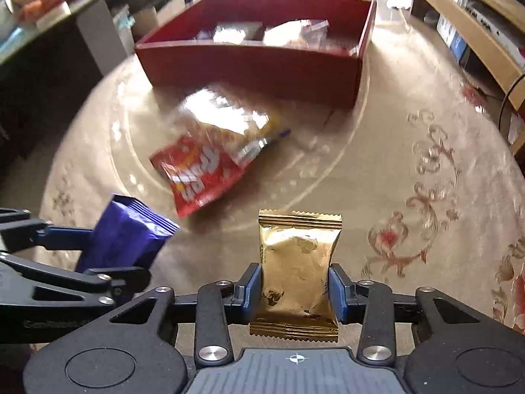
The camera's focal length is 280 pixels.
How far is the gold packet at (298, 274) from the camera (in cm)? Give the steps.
True size ≈ 6.6 cm
Edge pixels: (293, 339), (303, 212)
Size in pixels = √((303 − 293)² + (339 − 212)²) = 127 px
Distance = focal length × true size / size in pixels = 280 × 6.6 / 127 = 14.6 cm
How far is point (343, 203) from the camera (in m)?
0.228
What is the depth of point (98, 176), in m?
0.254
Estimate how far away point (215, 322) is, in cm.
7.0
